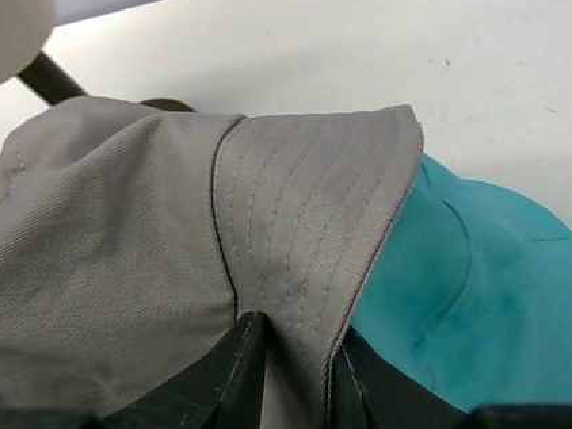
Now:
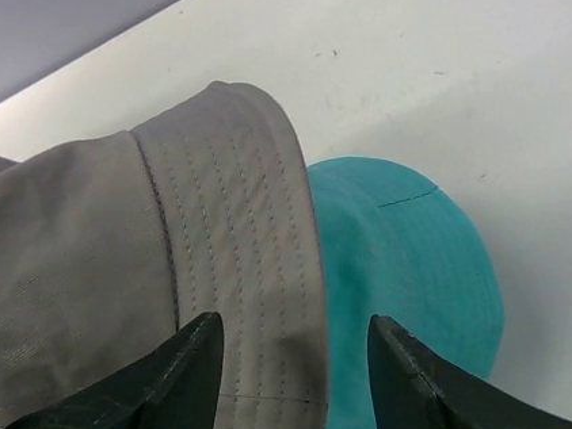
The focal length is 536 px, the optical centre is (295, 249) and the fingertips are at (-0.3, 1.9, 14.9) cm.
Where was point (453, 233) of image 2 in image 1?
out of view
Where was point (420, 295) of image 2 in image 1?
[558, 334]
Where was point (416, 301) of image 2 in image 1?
[555, 338]
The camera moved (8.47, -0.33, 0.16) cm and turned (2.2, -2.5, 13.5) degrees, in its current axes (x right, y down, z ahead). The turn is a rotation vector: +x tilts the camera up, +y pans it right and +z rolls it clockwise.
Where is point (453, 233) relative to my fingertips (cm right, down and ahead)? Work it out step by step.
In image 1: out of view, so can't triangulate
Depth: about 26.8 cm
Right of the camera = (x - centre x) * depth / focal length = (453 - 295) * 26.8 / 536 = 7.9 cm
Down from the camera = (y - centre y) * depth / focal length = (233 - 249) * 26.8 / 536 = -0.8 cm
From the fingertips = (right, down, depth) - fingertips = (7.9, -0.8, 26.8) - (-0.3, 1.9, 14.9) = (8.2, -2.7, 11.9) cm
Between the fingers? no
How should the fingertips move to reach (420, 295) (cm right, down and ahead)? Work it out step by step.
In image 1: (558, 334)
Lens distortion: small
Without the rotation = (558, 334) rotated by (-2.2, 2.5, -13.5) degrees = (604, 289)
Shift in x = 604 - 420 = 184 px
Pixels from centre = 604 - 295 = 309 px
Depth = (focal length * move right - pixels from centre * move ahead) / shift = (536 * 8.47 - 309 * 0.16) / 184 = (4539.92 - 49.44) / 184 = 4490.48 / 184 = 24.4 cm
Right of the camera = (x - centre x) * depth / focal length = (420 - 295) * 24.4 / 536 = 5.7 cm
Down from the camera = (y - centre y) * depth / focal length = (295 - 249) * 24.4 / 536 = 2.1 cm
From the fingertips = (right, down, depth) - fingertips = (5.7, 2.1, 24.4) - (-0.3, 1.9, 14.9) = (6.0, 0.2, 9.5) cm
Between the fingers? no
